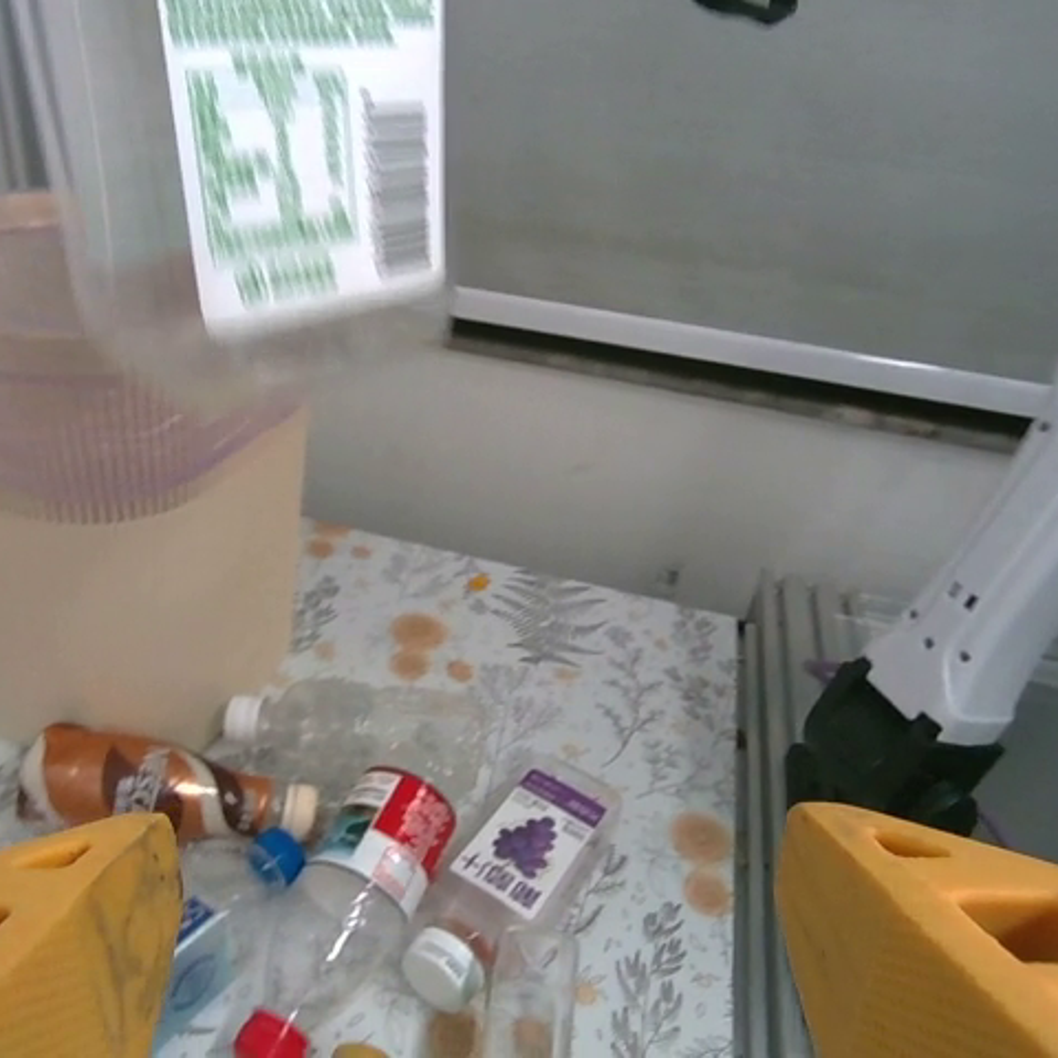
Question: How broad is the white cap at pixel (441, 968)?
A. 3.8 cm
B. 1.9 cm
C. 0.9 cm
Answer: A

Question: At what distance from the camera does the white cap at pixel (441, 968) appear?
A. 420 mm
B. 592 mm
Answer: A

